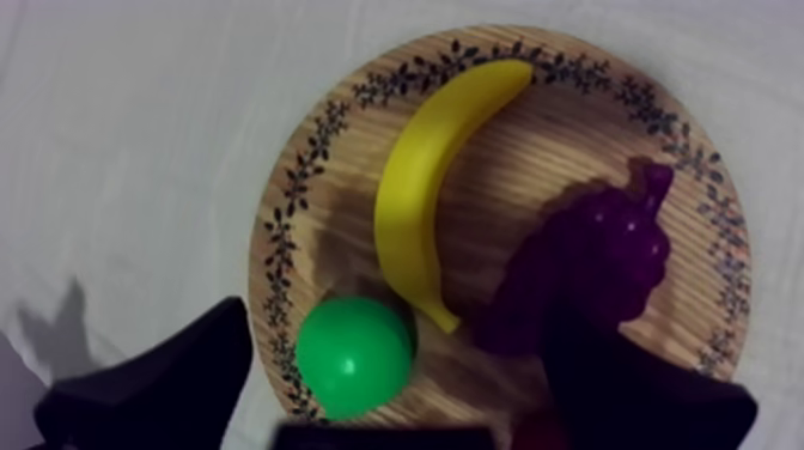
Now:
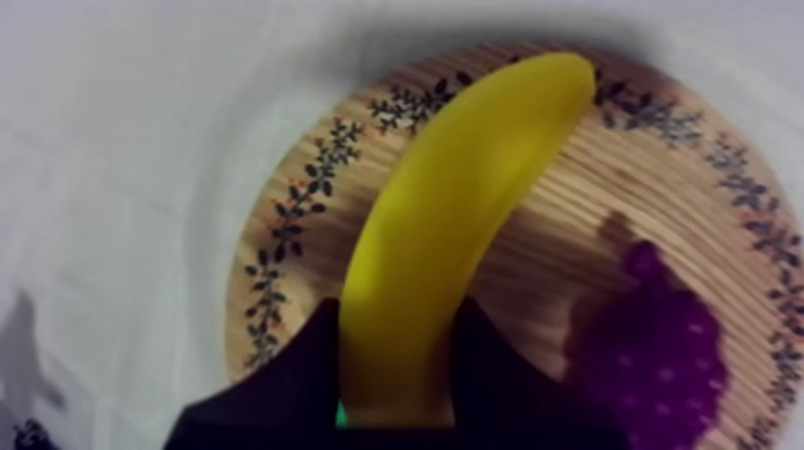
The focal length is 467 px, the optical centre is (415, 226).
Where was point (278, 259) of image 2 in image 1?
[289, 214]
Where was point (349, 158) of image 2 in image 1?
[340, 129]
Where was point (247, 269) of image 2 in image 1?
[265, 225]
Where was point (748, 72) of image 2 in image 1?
[656, 28]
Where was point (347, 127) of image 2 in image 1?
[337, 106]
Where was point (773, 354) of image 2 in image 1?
[714, 266]
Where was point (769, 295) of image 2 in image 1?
[699, 209]
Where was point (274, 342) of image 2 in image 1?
[288, 285]
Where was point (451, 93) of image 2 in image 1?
[411, 74]
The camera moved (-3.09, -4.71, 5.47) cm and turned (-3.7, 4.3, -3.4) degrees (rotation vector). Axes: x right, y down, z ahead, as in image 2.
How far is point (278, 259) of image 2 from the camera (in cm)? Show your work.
Match in image 1: (289, 214)
Lens distortion: small
With the camera's turn undone = (289, 214) rotated by (3.7, -4.3, 3.4) degrees = (252, 174)
Shift in y = 174 - 259 = -85 px
Pixels from centre = 174 - 226 = -52 px
Depth = (focal length * move down - pixels from centre * move ahead) / shift = (467 * (-4.71) - (-52) * 5.47) / (-85) = (-2199.57 - (-284.44)) / (-85) = -1915.13 / (-85) = 22.5 cm
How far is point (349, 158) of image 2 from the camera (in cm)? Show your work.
Match in image 1: (340, 129)
Lens distortion: small
With the camera's turn undone = (340, 129) rotated by (3.7, -4.3, 3.4) degrees = (309, 90)
Shift in y = 90 - 158 = -68 px
Pixels from centre = 90 - 226 = -136 px
Depth = (focal length * move down - pixels from centre * move ahead) / shift = (467 * (-4.71) - (-136) * 5.47) / (-68) = (-2199.57 - (-743.92)) / (-68) = -1455.65 / (-68) = 21.4 cm
